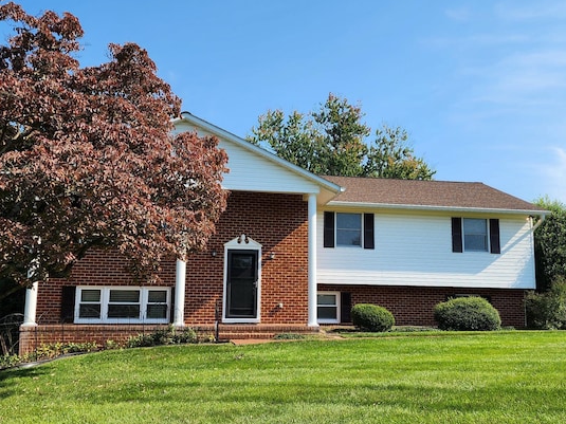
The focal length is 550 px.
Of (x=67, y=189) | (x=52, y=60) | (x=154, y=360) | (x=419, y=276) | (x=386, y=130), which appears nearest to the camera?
(x=67, y=189)

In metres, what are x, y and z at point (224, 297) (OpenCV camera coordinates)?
(-1.63, 2.41, 15.34)

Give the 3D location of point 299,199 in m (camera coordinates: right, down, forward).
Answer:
(0.51, -0.38, 16.29)

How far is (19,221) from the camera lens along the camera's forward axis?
22.1ft

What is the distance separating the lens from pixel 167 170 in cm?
829

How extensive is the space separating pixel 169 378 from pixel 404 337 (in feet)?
20.5

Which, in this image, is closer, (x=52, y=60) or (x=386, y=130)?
(x=52, y=60)

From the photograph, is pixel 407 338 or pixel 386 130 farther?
pixel 386 130

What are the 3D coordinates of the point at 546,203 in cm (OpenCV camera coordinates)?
(1022, -33, 2082)

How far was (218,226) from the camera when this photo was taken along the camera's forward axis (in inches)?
618

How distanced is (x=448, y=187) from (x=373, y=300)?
226 inches

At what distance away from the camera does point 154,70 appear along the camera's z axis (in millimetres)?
9228

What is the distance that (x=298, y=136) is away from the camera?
40.4 m

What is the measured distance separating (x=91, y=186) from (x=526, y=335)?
36.8ft

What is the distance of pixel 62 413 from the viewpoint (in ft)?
22.5

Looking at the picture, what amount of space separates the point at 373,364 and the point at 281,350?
8.49ft

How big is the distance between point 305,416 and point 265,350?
533 cm

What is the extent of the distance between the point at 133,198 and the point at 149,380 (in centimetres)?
340

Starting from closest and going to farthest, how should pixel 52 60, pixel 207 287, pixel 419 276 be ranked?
pixel 52 60 → pixel 207 287 → pixel 419 276

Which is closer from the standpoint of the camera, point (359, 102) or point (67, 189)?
point (67, 189)

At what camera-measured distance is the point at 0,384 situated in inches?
359

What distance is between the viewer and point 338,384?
7.54m

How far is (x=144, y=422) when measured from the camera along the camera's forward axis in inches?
242
